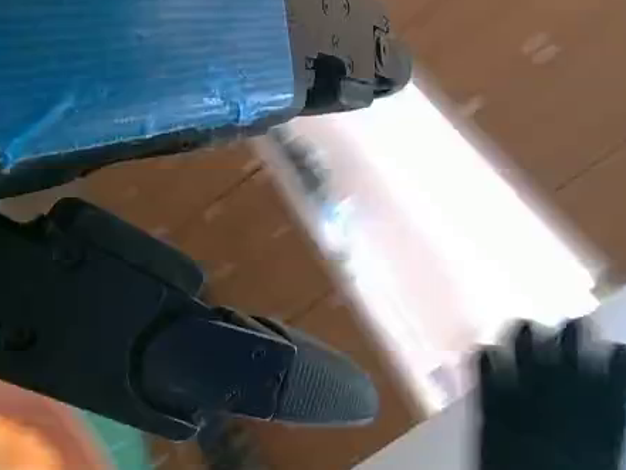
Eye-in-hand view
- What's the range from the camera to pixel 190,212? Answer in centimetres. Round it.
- About 231 centimetres.
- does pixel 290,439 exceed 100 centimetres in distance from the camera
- yes
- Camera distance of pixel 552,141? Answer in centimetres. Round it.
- It's roughly 186 centimetres from the lens.
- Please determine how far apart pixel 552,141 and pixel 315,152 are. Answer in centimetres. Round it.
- That's roughly 91 centimetres.
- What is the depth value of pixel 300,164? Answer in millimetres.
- 2311 millimetres from the camera.
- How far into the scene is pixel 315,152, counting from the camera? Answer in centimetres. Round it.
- 231 centimetres or so.
